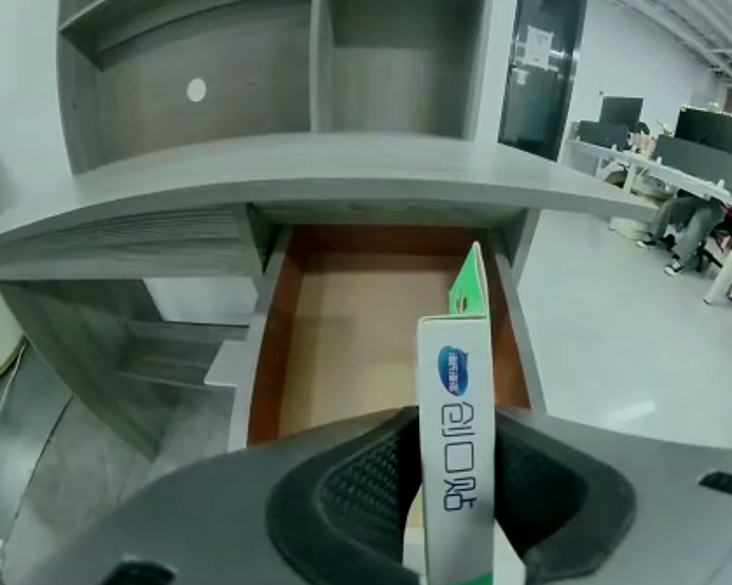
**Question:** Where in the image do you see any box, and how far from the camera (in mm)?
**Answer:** (462, 442), 75mm

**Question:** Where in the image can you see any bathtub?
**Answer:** I can't find the bathtub in this picture.

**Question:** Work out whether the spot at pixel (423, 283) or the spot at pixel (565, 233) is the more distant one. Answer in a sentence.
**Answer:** The spot at pixel (565, 233) is farther.

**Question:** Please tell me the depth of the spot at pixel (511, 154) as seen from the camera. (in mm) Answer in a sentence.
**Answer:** The camera is 253mm from the spot at pixel (511, 154).

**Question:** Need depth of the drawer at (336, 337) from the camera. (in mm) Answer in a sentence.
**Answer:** The drawer at (336, 337) sits about 241mm away.

